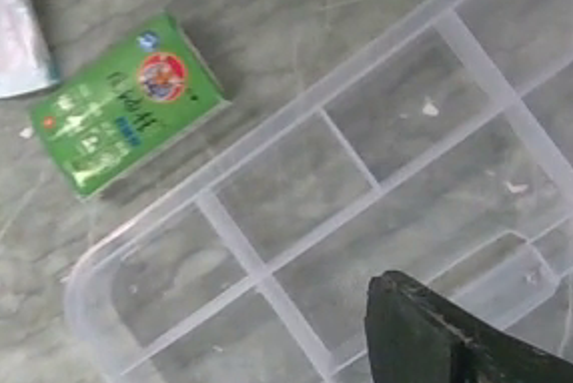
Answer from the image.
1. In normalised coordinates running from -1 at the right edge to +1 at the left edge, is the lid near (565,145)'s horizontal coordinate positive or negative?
Negative
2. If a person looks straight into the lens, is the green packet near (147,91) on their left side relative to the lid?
No
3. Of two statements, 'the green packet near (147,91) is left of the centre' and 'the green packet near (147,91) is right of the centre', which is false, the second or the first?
The second
